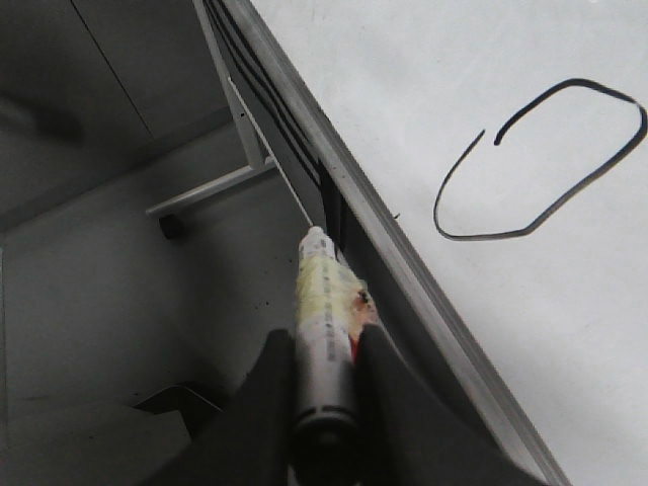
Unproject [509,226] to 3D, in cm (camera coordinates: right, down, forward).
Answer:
(8.1, -0.3, 22.1)

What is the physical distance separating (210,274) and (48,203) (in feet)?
1.59

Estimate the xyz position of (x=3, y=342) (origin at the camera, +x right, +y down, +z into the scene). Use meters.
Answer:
(-0.785, 0.267, 1.210)

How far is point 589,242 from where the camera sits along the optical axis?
0.644 ft

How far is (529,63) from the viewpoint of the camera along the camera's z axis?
0.688 ft

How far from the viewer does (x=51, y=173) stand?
1253mm

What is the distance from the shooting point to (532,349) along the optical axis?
217mm

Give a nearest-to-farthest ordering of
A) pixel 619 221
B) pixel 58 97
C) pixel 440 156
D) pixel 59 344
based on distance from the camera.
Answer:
1. pixel 619 221
2. pixel 440 156
3. pixel 58 97
4. pixel 59 344

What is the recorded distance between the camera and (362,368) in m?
0.10

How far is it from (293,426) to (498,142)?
174mm

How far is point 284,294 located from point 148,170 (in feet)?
1.78

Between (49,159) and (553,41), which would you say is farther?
(49,159)

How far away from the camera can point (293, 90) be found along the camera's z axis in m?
0.33

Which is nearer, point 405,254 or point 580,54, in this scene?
point 580,54

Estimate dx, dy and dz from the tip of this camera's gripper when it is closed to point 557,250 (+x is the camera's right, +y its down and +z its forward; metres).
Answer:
(0.094, -0.024, 0.089)

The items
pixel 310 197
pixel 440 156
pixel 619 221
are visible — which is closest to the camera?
pixel 619 221

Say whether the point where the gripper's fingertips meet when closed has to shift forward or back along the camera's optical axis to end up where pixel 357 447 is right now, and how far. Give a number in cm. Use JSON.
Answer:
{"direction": "back", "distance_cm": 2.8}

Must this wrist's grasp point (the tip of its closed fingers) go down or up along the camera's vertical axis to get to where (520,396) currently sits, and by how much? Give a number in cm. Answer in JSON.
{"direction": "down", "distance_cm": 4.1}

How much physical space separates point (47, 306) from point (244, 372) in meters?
0.54

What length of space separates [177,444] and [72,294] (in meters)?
0.67

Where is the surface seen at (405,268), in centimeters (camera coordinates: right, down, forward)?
(4.1, 1.9, 26.4)

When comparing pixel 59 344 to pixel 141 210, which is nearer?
pixel 59 344

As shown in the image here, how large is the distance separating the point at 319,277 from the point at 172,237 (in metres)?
1.21

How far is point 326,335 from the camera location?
0.12 m

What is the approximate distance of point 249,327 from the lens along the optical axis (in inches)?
47.04

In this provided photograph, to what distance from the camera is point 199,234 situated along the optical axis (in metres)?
1.31

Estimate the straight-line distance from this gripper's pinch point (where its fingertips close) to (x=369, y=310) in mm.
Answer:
34
